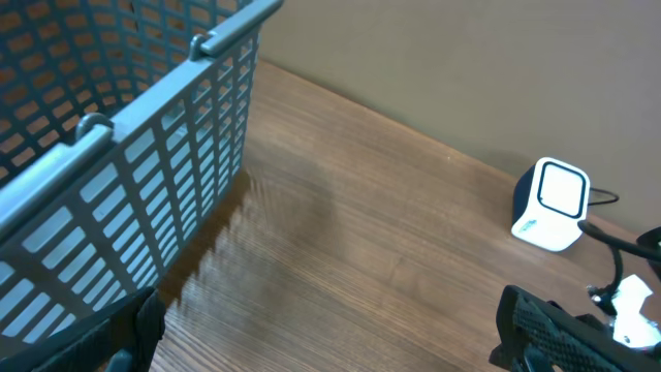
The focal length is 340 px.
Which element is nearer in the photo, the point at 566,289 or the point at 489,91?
the point at 566,289

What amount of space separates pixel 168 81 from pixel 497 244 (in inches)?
19.97

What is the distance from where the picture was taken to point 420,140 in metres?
0.649

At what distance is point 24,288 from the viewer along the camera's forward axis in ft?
0.594

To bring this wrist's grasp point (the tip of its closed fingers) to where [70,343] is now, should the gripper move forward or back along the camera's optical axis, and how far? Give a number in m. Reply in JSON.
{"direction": "back", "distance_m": 0.031}

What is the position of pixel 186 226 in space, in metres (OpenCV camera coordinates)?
(-0.162, 0.045, 0.372)

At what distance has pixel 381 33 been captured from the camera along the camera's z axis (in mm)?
585

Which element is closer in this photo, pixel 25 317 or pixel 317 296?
pixel 25 317

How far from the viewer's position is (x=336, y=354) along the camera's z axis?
0.385 meters

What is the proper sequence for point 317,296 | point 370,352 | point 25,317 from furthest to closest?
point 317,296
point 370,352
point 25,317

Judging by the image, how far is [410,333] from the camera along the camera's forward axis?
41.6 cm

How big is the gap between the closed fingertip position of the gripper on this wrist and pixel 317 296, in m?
0.345

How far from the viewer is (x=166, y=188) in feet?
0.929

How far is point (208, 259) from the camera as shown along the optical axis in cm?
42.5

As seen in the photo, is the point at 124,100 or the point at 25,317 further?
the point at 124,100

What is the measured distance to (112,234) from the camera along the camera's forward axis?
0.769 feet

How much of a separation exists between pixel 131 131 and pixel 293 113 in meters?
0.462

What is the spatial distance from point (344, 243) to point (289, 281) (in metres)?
0.096

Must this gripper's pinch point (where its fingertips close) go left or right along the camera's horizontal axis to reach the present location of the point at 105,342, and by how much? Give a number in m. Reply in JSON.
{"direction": "left", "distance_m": 0.049}

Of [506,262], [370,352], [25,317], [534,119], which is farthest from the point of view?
[534,119]

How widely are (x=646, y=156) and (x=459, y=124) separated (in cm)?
28.7

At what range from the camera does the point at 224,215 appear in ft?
1.540

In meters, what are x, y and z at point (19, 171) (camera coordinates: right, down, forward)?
(-0.385, -0.020, 0.409)

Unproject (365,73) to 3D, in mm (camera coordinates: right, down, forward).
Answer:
(66, -219, 649)

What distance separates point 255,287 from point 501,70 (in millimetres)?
500

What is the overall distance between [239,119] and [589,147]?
563mm

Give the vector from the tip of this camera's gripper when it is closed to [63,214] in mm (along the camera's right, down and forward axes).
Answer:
(-148, -18, 89)
